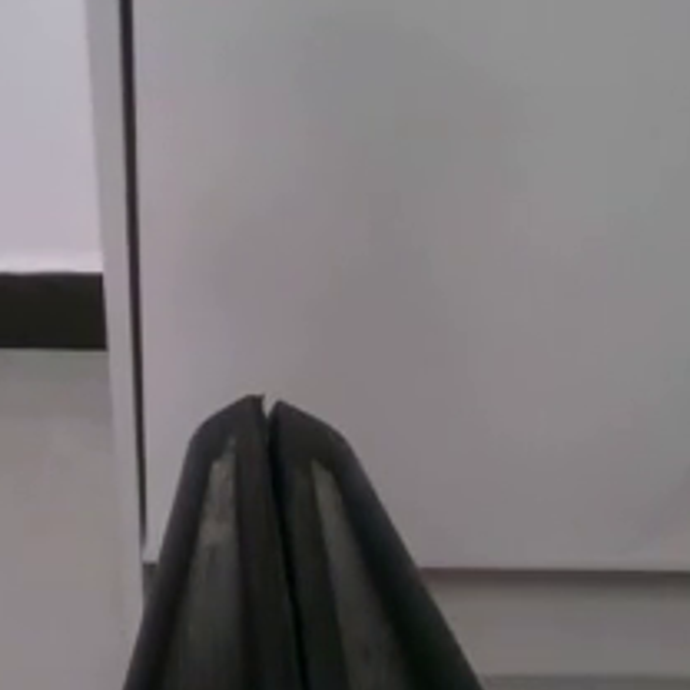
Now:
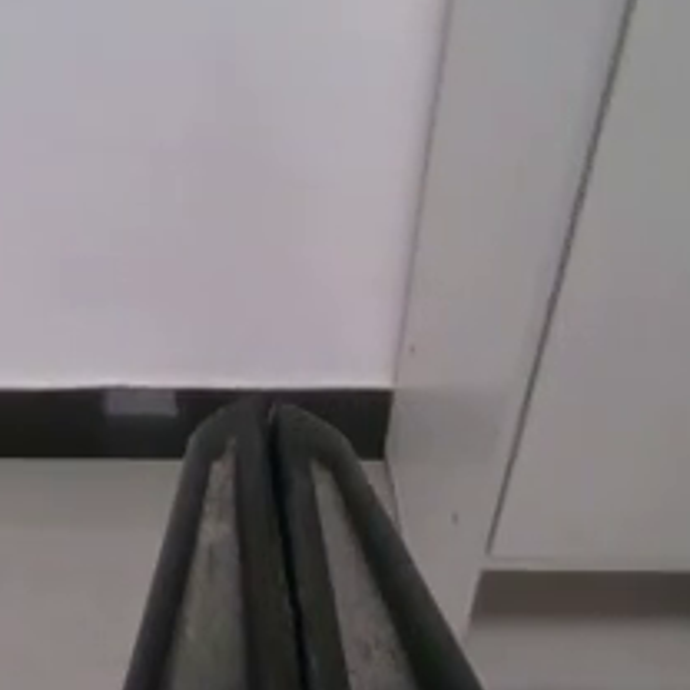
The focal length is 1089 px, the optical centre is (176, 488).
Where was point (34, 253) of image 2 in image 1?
out of view
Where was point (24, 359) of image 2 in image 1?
out of view
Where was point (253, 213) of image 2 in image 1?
out of view
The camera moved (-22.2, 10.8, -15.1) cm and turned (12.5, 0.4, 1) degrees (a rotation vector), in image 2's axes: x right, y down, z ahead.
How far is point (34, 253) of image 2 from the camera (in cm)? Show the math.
Same point in image 1: out of view, so can't triangulate
Depth ~ 86.9 cm
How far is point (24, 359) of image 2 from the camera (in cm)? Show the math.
Same point in image 1: out of view, so can't triangulate
Depth ~ 93.3 cm
